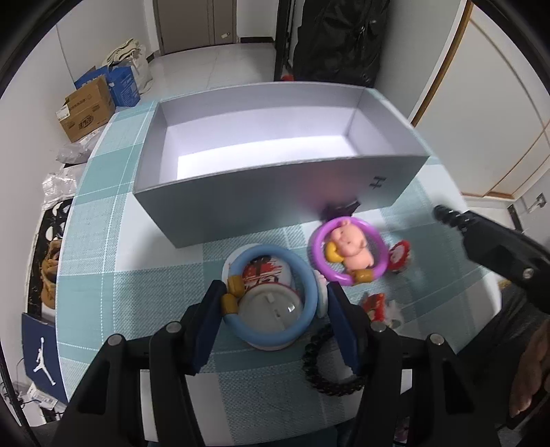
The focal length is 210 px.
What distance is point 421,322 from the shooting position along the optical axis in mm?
120

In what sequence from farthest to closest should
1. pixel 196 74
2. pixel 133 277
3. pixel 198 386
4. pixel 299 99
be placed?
pixel 196 74
pixel 299 99
pixel 133 277
pixel 198 386

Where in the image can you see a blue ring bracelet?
[306,309]

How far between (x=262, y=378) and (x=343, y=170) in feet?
0.416

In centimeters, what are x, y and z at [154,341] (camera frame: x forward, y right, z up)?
(6.2, -4.5, -4.0)

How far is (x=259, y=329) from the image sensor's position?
0.112 meters

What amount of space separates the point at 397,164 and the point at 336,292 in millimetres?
87

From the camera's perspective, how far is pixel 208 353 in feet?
0.252

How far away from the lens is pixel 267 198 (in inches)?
4.48

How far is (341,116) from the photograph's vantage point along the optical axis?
0.178 metres

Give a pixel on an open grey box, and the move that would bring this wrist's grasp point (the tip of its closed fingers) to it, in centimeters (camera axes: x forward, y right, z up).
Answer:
[240,203], offset (-1.9, -1.8, 5.1)

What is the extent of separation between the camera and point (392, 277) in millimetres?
136

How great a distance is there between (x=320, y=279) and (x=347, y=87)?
0.542 ft

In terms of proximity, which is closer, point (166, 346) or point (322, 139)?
point (166, 346)

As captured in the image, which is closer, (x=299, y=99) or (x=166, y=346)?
(x=166, y=346)

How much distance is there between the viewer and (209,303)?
0.304 feet

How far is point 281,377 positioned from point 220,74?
1590 mm

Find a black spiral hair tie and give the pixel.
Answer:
[323, 375]

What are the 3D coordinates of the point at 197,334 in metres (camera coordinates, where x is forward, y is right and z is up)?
(0.072, -0.030, -0.039)

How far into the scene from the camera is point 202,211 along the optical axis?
108mm
